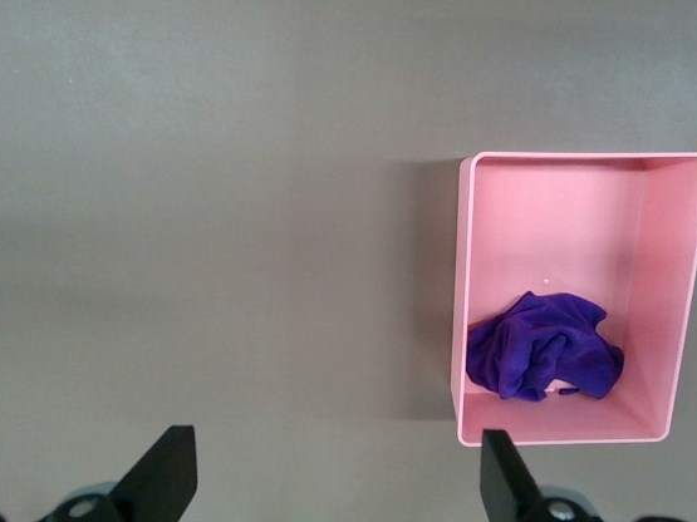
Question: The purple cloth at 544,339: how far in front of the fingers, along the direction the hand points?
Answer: 15.3 inches

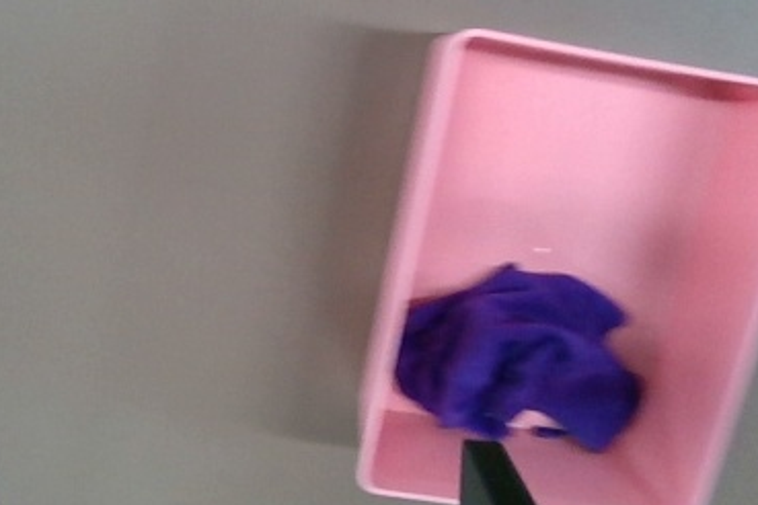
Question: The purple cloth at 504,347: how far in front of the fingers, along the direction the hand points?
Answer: 15.4 inches

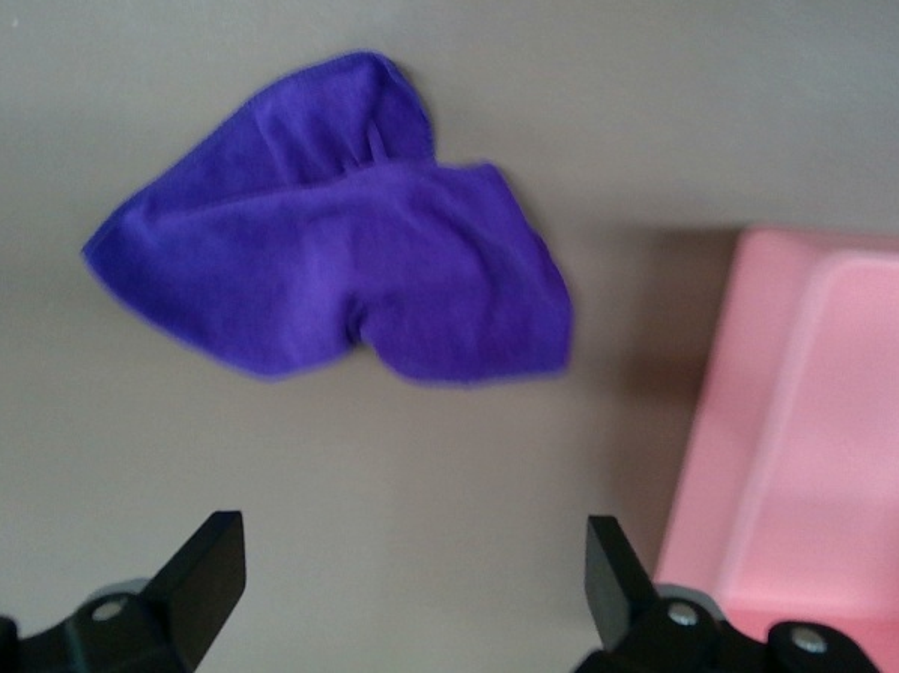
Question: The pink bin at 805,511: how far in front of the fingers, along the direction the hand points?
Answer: 9.7 inches

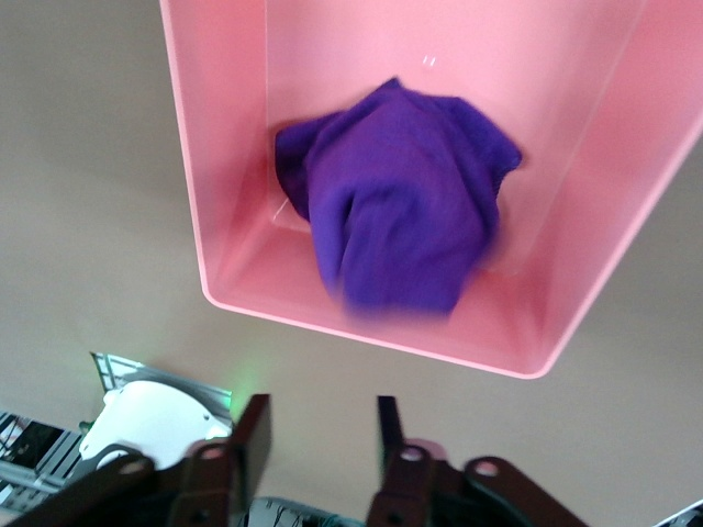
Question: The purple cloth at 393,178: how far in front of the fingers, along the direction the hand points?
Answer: 3.9 inches

